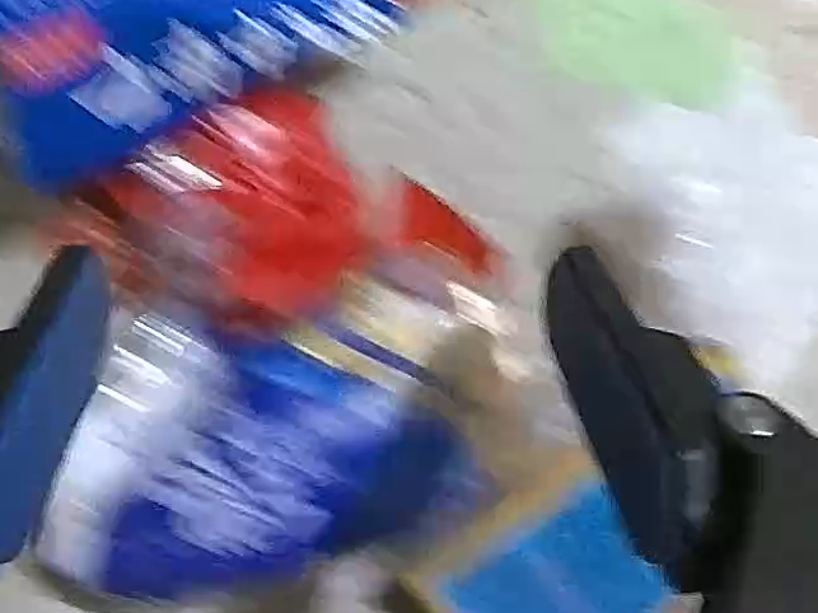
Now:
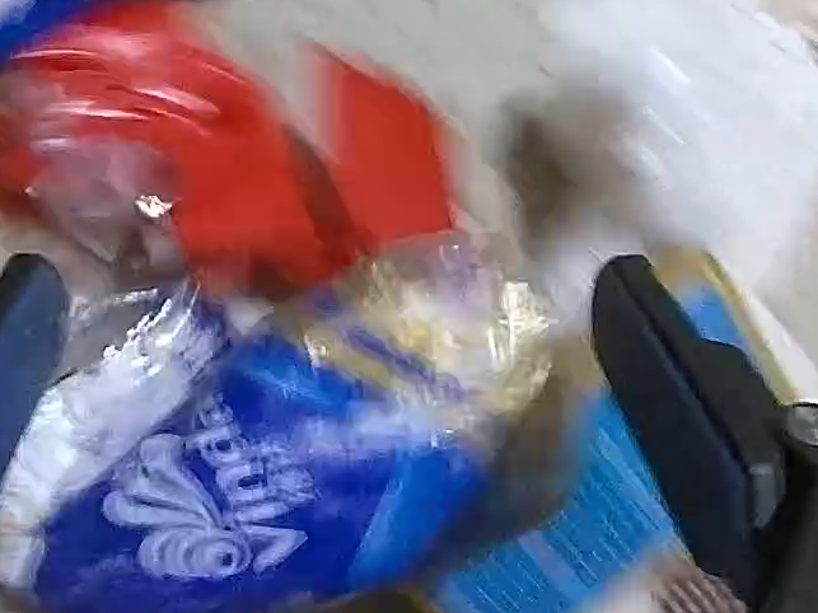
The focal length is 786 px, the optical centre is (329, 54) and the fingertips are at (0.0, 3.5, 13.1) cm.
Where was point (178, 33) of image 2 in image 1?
[277, 137]
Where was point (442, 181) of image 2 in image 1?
[497, 276]
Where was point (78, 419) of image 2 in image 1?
[130, 432]
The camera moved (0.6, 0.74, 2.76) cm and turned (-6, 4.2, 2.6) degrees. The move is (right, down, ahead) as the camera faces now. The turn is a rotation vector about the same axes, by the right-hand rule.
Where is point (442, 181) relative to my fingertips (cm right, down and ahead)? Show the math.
Same point in image 1: (497, 276)
Lens distortion: small
With the camera's turn undone = (497, 276) rotated by (6, -4.2, -2.6) degrees = (442, 181)
Parallax in x = 442 - 442 = 0 px, too small to triangulate
Depth by eye ≈ 15.4 cm
Right of the camera = (x - centre x) · depth / focal length = (442 - 329) · 15.4 / 786 = 2.2 cm
Down from the camera = (y - centre y) · depth / focal length = (181 - 54) · 15.4 / 786 = 2.5 cm
From the fingertips = (right, down, depth) - fingertips = (2.2, 2.5, 15.4) - (0.0, 3.5, 13.1) = (2.2, -1.0, 2.3) cm
Between the fingers? no
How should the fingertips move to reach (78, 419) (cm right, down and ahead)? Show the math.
Same point in image 1: (130, 432)
Lens distortion: too large to triangulate
Depth by eye ≈ 12.1 cm
Right of the camera ≈ -4.4 cm
Down from the camera ≈ 6.3 cm
From the fingertips = (right, down, depth) - fingertips = (-4.4, 6.3, 12.1) - (0.0, 3.5, 13.1) = (-4.4, 2.8, -1.0) cm
Between the fingers? no
